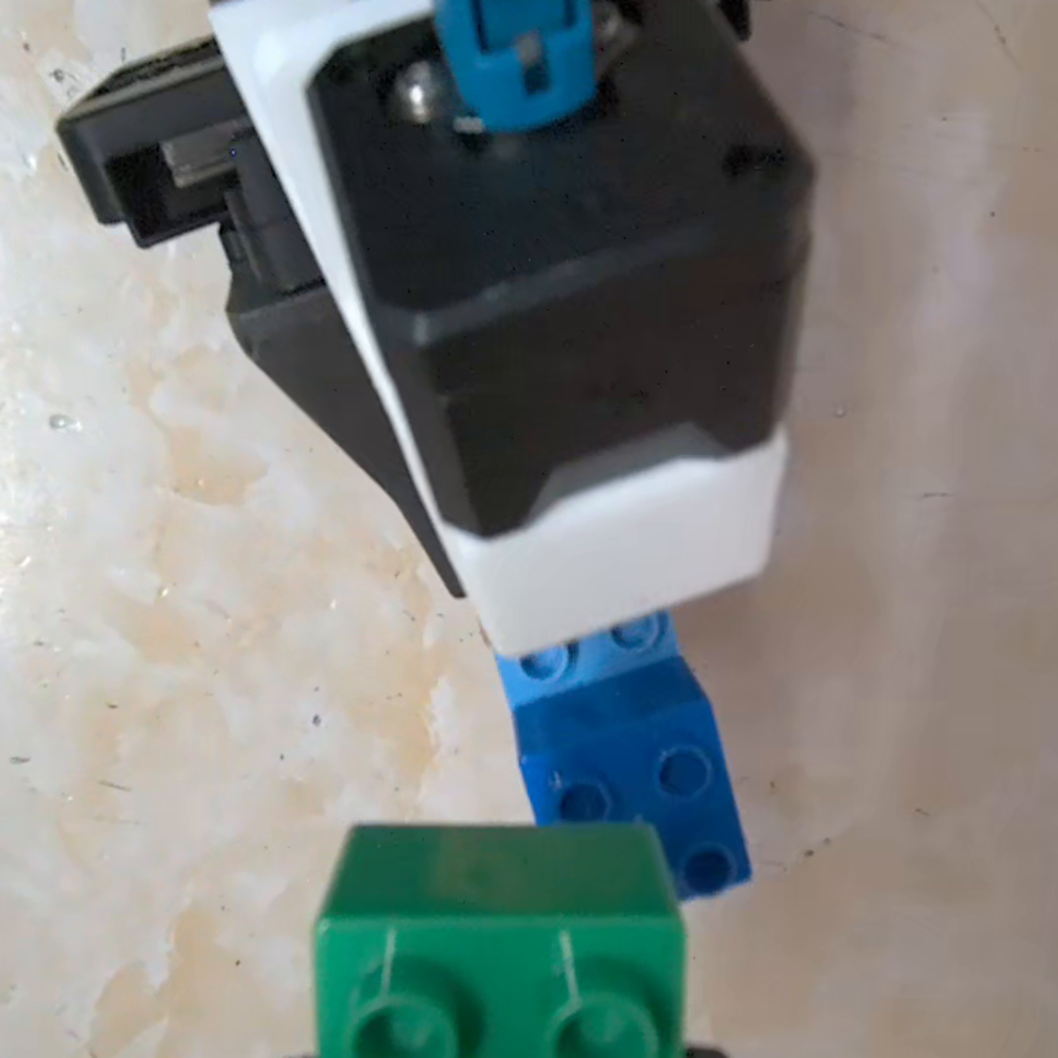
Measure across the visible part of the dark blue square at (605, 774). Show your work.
True size ~ 3.2 cm
Edges: (528, 796), (722, 743)
Apparent size = sqrt((722 - 528)**2 + (796 - 743)**2) = 201 px
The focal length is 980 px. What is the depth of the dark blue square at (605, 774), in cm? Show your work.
Depth = focal length * true size / apparent size = 980 * 3.2 / 201 = 15.6 cm
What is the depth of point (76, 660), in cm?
22.9
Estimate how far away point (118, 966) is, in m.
0.253
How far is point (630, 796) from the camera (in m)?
0.158
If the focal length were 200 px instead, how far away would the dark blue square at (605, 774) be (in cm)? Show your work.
Depth = focal length * true size / apparent size = 200 * 3.2 / 201 = 3.2 cm
